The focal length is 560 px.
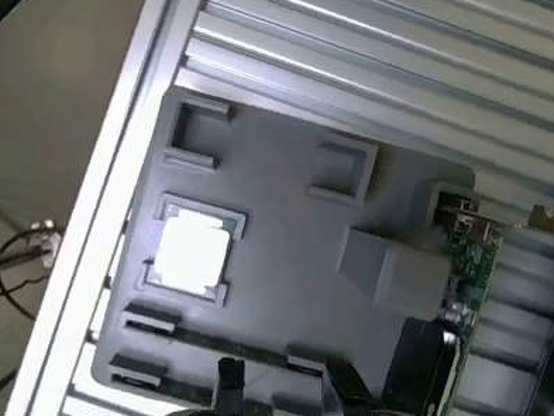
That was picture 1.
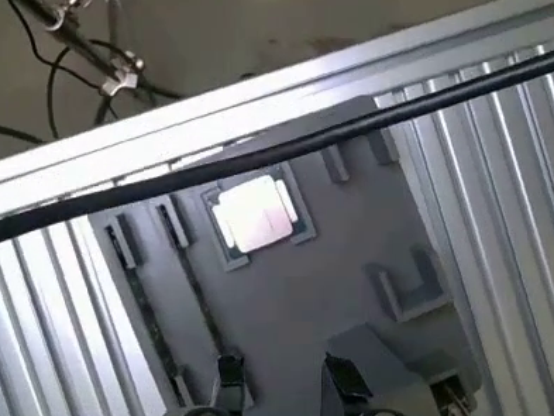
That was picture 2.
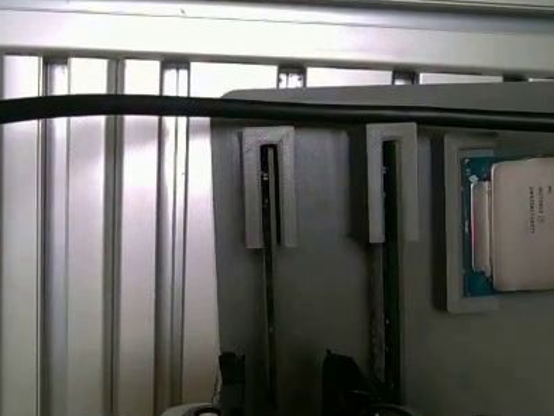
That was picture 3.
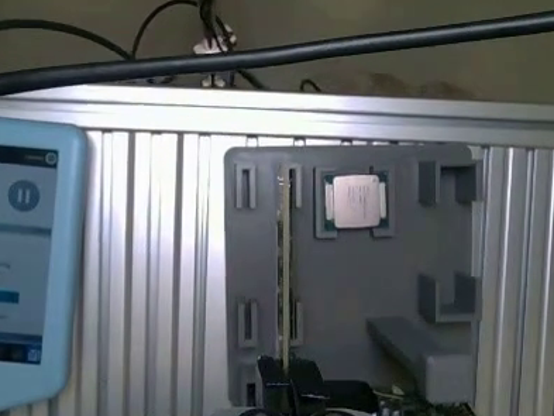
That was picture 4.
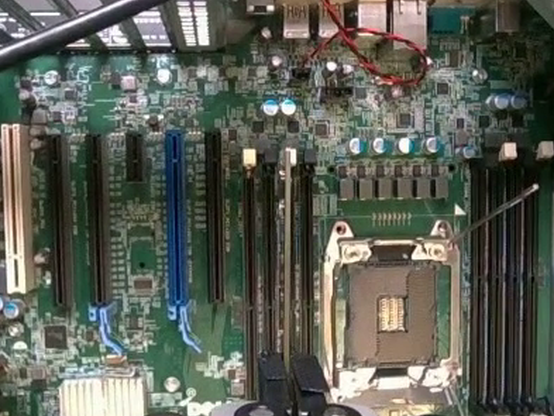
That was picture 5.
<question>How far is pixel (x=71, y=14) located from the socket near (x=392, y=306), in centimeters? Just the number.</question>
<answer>21.7</answer>
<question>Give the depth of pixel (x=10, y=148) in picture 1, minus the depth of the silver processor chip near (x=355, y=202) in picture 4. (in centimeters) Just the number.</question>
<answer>76.3</answer>
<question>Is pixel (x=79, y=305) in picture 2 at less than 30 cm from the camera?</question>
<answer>no</answer>
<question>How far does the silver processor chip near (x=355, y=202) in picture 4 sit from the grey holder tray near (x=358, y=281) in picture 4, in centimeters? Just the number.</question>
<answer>6.8</answer>
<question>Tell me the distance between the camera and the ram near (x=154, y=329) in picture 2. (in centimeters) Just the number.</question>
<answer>36.2</answer>
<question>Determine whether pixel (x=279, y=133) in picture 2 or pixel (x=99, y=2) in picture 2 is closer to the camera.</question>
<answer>pixel (x=279, y=133) in picture 2</answer>
